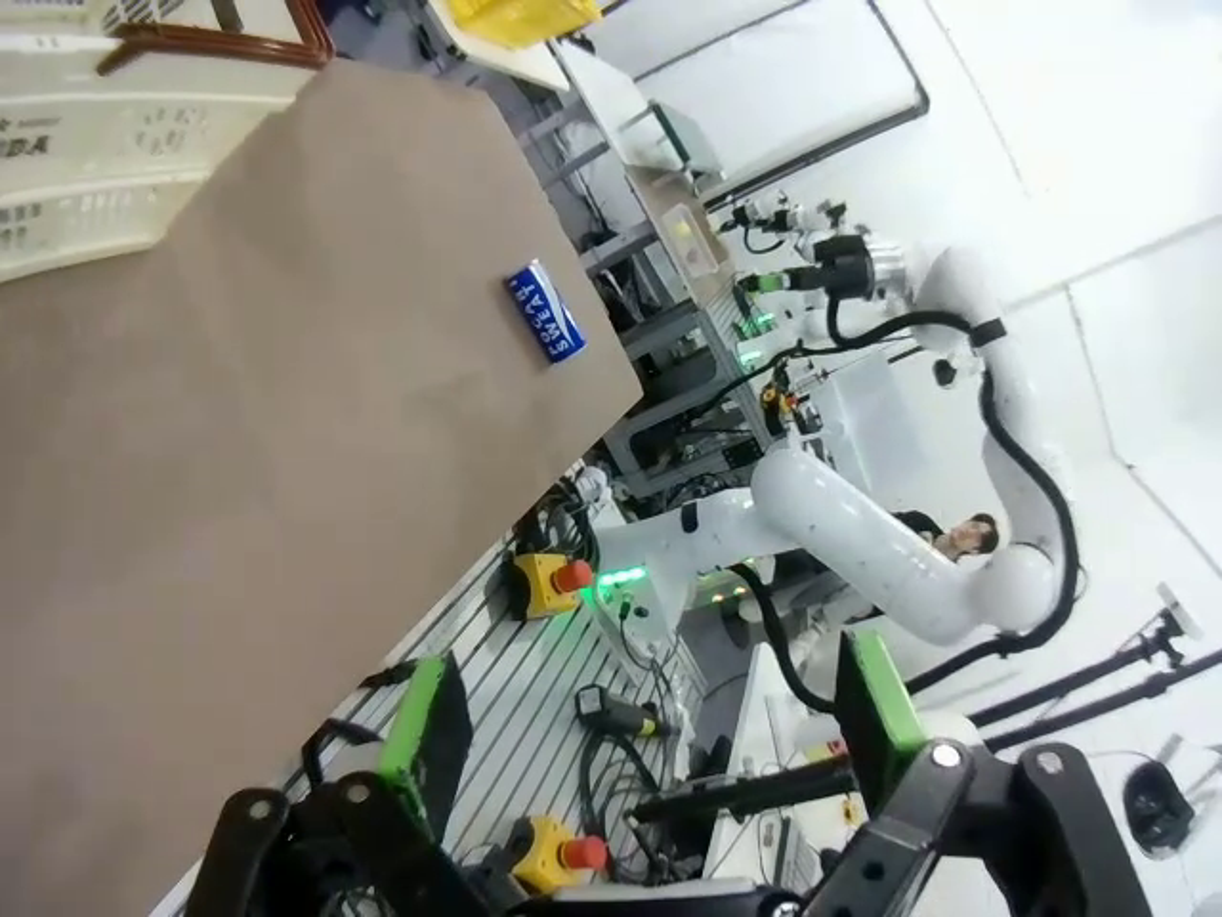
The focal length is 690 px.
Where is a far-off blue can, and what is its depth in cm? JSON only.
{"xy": [531, 291], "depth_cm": 86.6}
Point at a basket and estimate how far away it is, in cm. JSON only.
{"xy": [128, 96], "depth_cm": 23.4}
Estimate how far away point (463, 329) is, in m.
0.744
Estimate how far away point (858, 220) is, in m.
3.959
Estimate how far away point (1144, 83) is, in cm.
293.4
